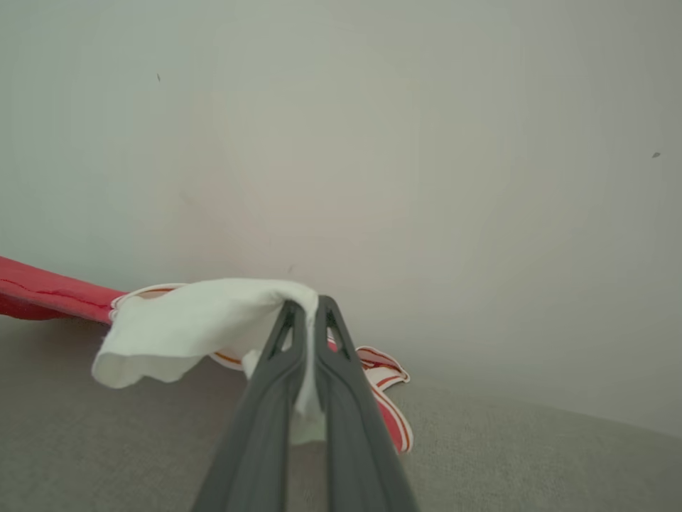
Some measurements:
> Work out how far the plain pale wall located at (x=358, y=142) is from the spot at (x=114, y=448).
14.6 inches.
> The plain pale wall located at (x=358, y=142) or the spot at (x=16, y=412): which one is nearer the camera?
The spot at (x=16, y=412).
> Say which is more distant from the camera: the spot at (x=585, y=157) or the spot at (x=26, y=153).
The spot at (x=26, y=153).
